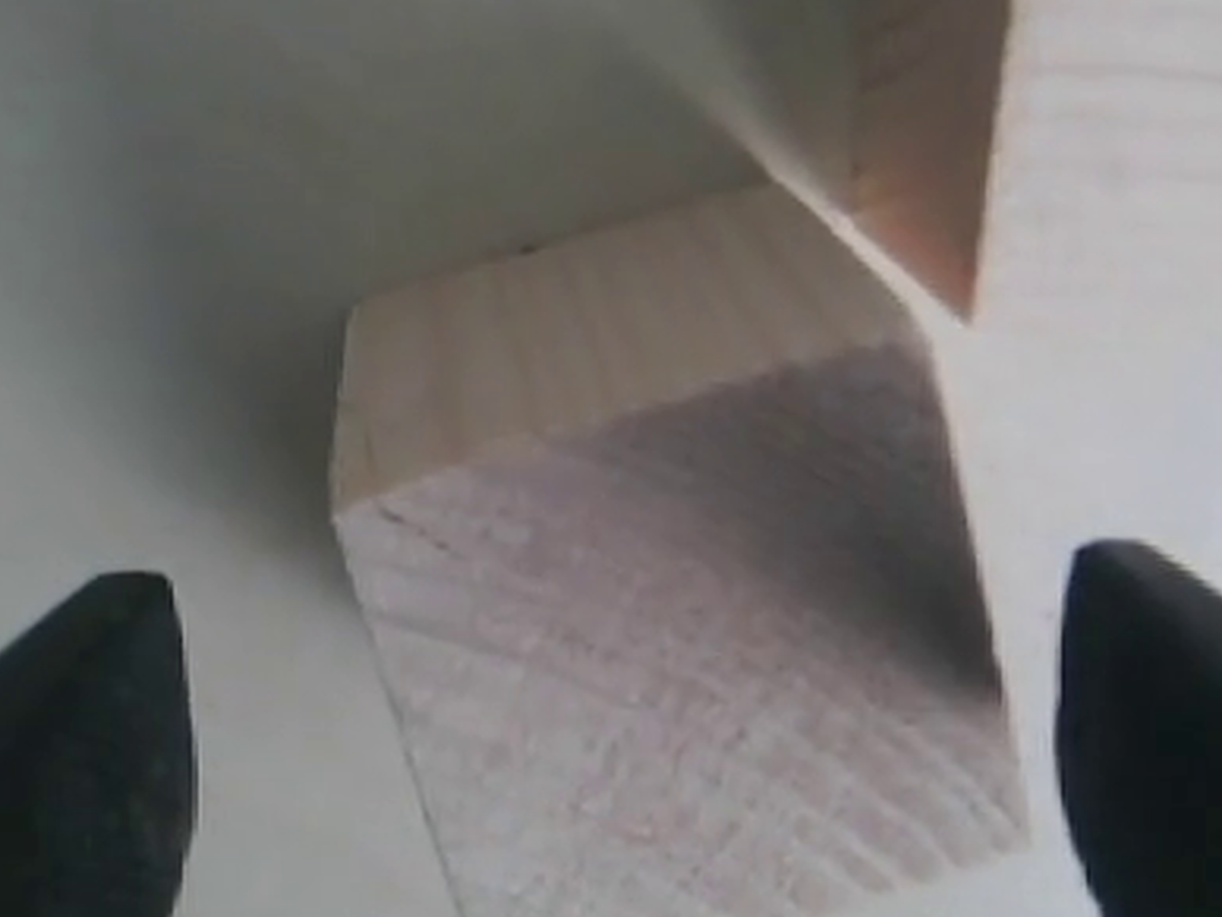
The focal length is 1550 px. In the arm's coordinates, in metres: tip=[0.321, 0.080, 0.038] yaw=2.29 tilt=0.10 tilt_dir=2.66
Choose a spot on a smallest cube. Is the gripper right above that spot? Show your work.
Smallest cube: at (1157, 105)
Where the gripper would land: (613, 661)
Gap right in the image ≈ 0.044 m
Gap up in the image ≈ 0.043 m
Image right, in the arm's axes = (cos(yaw), sin(yaw)) = (cos(2.29), sin(2.29)) = (-0.659, 0.752)
Image up, in the arm's axes = (-sin(yaw), cos(yaw)) = (-0.752, -0.659)
Move = gap right * image right + gap up * image up = 0.044 * (-0.659, 0.752) + 0.043 * (-0.752, -0.659) = (-0.061, 0.005) m
Goal = tip + move = (0.321, 0.080) + (-0.061, 0.005) = (0.260, 0.085) m
Length of the move = sqrt((-0.061)^2 + 0.005^2) = 0.061 m
Lined up (within 0.02 m)? 0.061 >= 0.02, so no
